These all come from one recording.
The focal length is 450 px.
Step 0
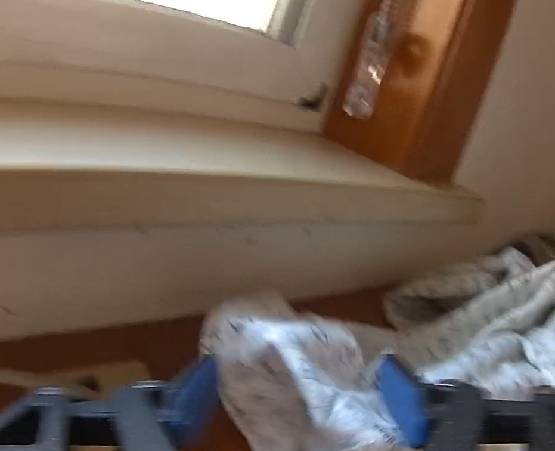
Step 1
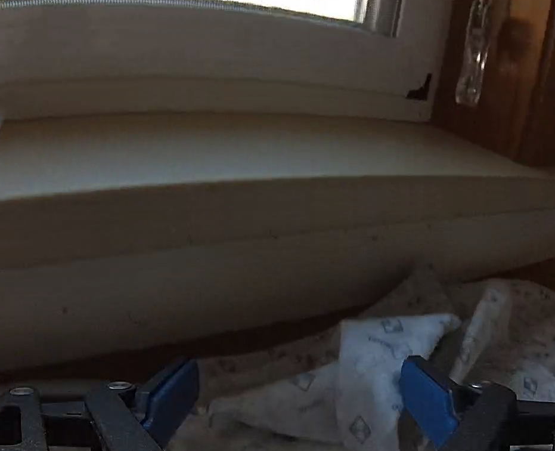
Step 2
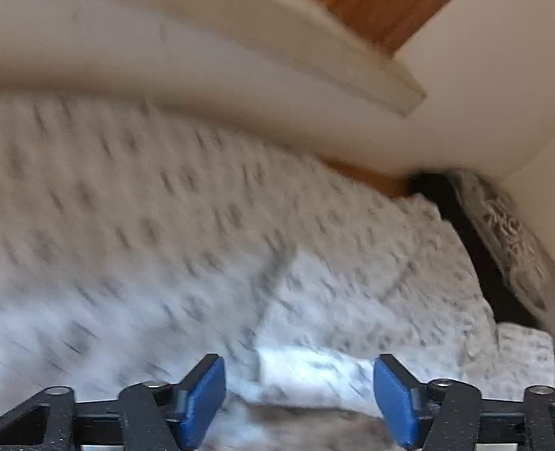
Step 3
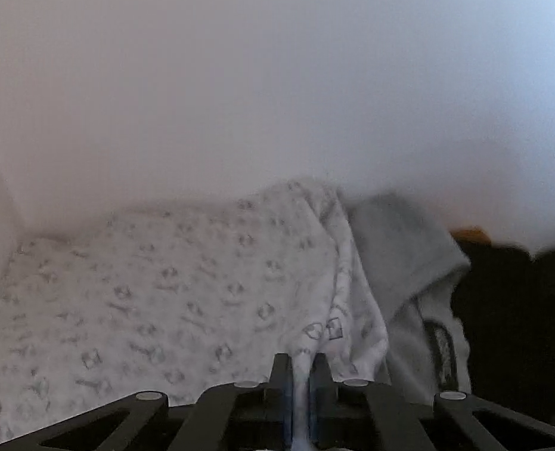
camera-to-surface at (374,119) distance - 359mm
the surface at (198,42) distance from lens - 323mm
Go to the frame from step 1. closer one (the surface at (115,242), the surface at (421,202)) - The surface at (115,242)
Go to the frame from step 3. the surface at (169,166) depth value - 374mm
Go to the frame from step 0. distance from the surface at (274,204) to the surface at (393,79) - 190mm
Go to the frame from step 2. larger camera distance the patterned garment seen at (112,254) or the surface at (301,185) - The surface at (301,185)
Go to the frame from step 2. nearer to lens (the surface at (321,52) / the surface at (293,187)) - The surface at (321,52)
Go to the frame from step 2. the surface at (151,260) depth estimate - 183mm
